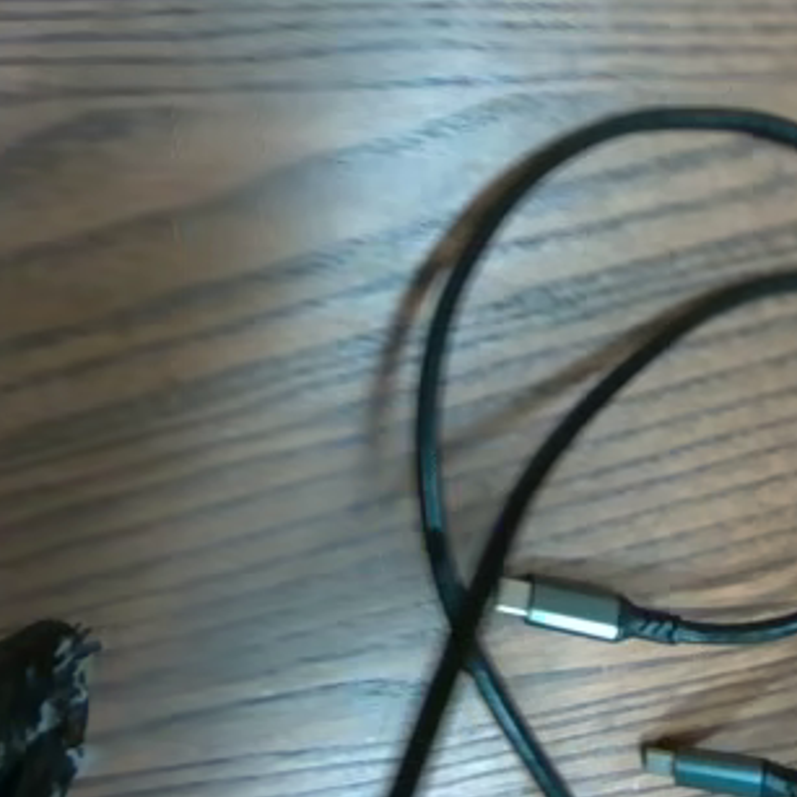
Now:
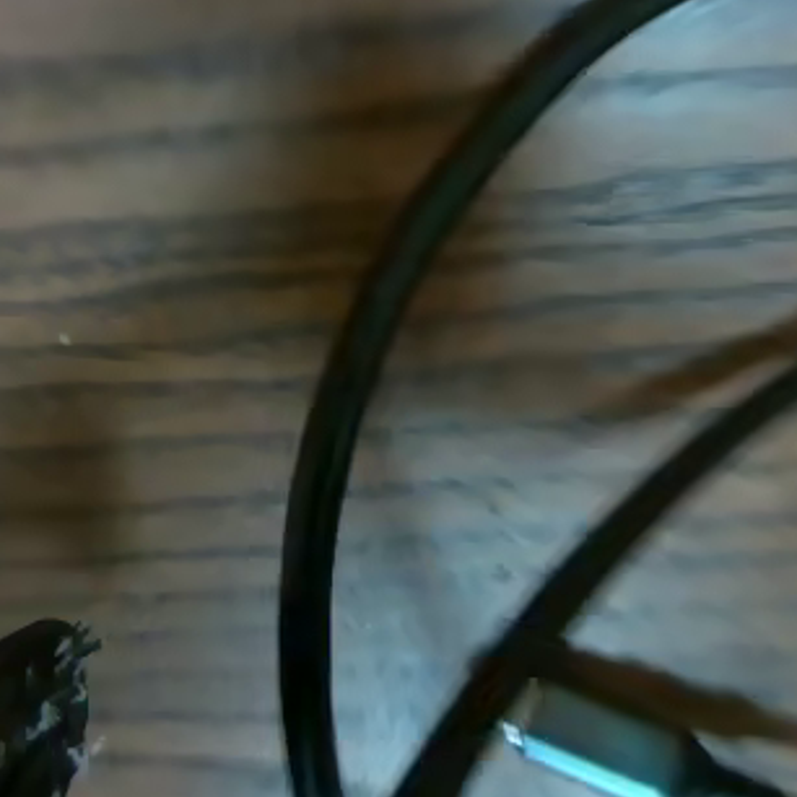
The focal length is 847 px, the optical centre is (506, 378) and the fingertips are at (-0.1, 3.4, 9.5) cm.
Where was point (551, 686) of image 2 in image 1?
[538, 584]
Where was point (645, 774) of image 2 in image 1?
[602, 620]
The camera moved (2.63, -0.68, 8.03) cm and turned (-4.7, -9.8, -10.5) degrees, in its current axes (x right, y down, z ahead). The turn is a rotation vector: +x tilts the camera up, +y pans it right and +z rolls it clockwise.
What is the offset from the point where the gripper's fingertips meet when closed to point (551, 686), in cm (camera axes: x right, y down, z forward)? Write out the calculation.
Same point in image 1: (538, 584)
Lens distortion: small
Without the rotation = (538, 584) rotated by (4.7, 9.8, 10.5) degrees = (651, 530)
Shift in y = 530 - 686 = -156 px
Pixels from centre = 530 - 378 = 152 px
Depth = (focal length · move down - pixels from centre · move ahead) / shift = (847 · (-0.68) - 152 · 8.03) / (-156) = (-575.96 - 1220.56) / (-156) = -1796.52 / (-156) = 11.5 cm
Right of the camera = (x - centre x) · depth / focal length = (551 - 506) · 11.5 / 847 = 0.6 cm
Down from the camera = (y - centre y) · depth / focal length = (686 - 378) · 11.5 / 847 = 4.2 cm
Offset = (right, down, depth) - fingertips = (0.6, 4.2, 11.5) - (-0.1, 3.4, 9.5) = (0.7, 0.8, 2.0) cm
Between the fingers? maybe
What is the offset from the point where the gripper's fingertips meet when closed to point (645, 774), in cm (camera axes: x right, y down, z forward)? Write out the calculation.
Same point in image 1: (602, 620)
Lens distortion: small
Without the rotation = (602, 620) rotated by (4.7, 9.8, 10.5) degrees = (708, 579)
Shift in y = 579 - 774 = -195 px
Pixels from centre = 579 - 378 = 201 px
Depth = (focal length · move down - pixels from centre · move ahead) / shift = (847 · (-0.68) - 201 · 8.03) / (-195) = (-575.96 - 1614.03) / (-195) = -2189.99 / (-195) = 11.2 cm
Right of the camera = (x - centre x) · depth / focal length = (645 - 506) · 11.2 / 847 = 1.8 cm
Down from the camera = (y - centre y) · depth / focal length = (774 - 378) · 11.2 / 847 = 5.2 cm
Offset = (right, down, depth) - fingertips = (1.8, 5.2, 11.2) - (-0.1, 3.4, 9.5) = (1.9, 1.8, 1.7) cm
Between the fingers? no
